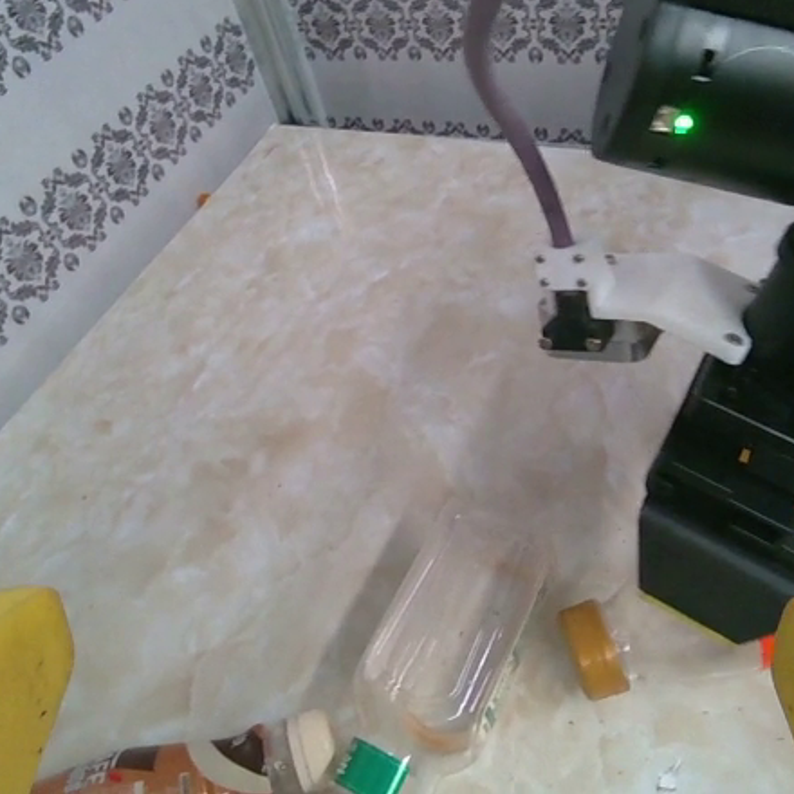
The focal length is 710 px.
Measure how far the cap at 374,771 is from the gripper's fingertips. Around 22.7 centimeters.
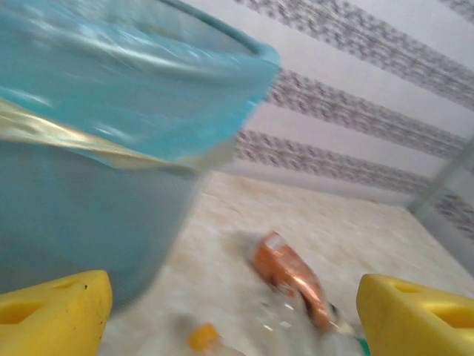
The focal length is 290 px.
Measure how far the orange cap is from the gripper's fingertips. Around 22.6 centimeters.
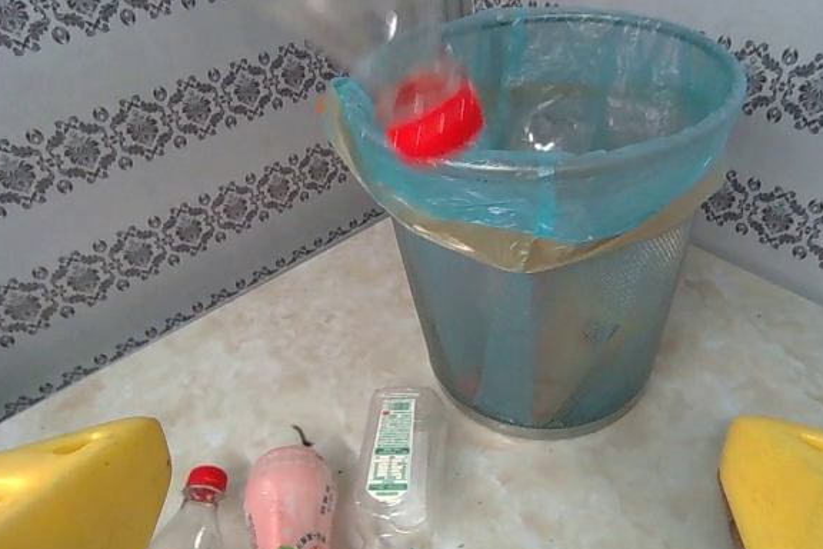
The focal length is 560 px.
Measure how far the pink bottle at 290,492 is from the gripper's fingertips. Around 34.7 centimeters.
